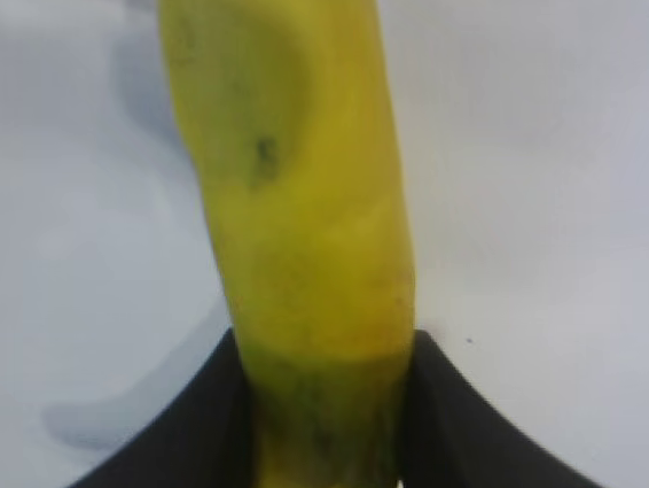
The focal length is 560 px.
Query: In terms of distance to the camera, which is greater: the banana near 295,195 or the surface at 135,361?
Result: the surface at 135,361
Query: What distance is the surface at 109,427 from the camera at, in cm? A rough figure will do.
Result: about 19 cm
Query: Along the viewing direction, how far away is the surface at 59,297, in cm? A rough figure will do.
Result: about 17 cm
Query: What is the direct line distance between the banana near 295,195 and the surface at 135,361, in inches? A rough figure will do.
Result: about 5 in
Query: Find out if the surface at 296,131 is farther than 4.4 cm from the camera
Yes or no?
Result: yes
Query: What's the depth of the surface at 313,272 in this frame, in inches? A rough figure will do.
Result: about 3 in
